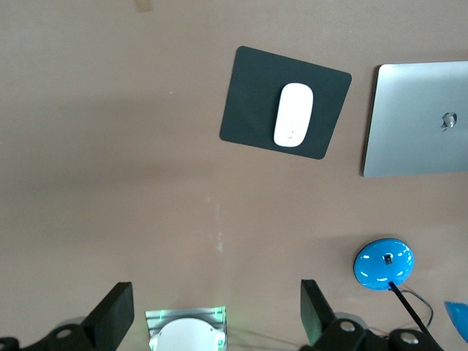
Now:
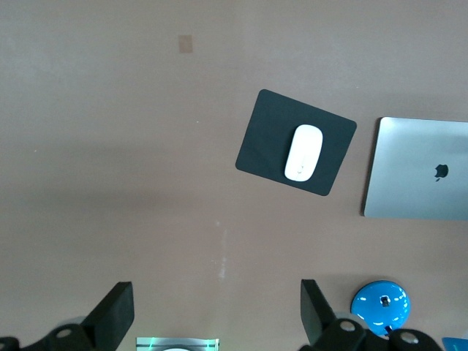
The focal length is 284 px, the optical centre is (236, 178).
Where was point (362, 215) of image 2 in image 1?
[361, 175]
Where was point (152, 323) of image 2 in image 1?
[157, 298]
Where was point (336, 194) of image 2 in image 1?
[333, 156]
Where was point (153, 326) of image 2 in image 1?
[158, 301]
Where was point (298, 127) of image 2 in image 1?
[285, 87]
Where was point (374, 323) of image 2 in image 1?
[378, 279]
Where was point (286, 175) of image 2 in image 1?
[276, 142]
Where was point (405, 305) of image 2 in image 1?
[409, 258]
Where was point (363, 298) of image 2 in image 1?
[366, 256]
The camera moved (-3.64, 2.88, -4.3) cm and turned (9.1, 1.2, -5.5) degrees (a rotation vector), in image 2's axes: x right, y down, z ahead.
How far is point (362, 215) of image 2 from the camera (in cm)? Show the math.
Match in image 1: (361, 175)
Lens distortion: small
Corrected for the turn = (361, 175) rotated by (-9.1, -1.2, 5.5) degrees = (353, 232)
Disparity in y = 232 - 215 = 17 px
Pixels from centre = 232 - 178 = 54 px
Depth = (focal length * move down - pixels from centre * move ahead) / disparity = (284 * 2.88 - 54 * (-4.3)) / 17 = (817.92 - (-232.2)) / 17 = 1050.12 / 17 = 61.8 cm
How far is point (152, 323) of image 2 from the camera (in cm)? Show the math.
Match in image 1: (157, 298)
Lens distortion: small
Corrected for the turn = (157, 298) rotated by (-9.1, -1.2, 5.5) degrees = (129, 347)
Disparity in y = 347 - 323 = 24 px
Pixels from centre = 347 - 178 = 169 px
Depth = (focal length * move down - pixels from centre * move ahead) / disparity = (284 * 2.88 - 169 * (-4.3)) / 24 = (817.92 - (-726.7)) / 24 = 1544.62 / 24 = 64.4 cm
